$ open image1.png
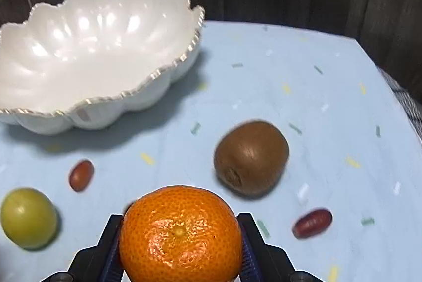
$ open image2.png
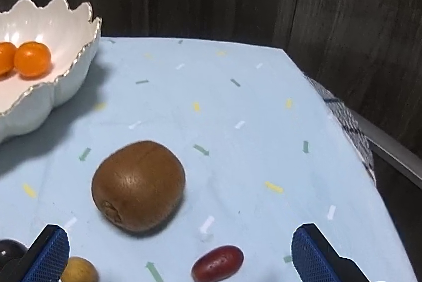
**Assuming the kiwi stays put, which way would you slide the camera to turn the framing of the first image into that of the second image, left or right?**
Right.

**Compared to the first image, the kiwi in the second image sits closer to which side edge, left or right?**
Left.

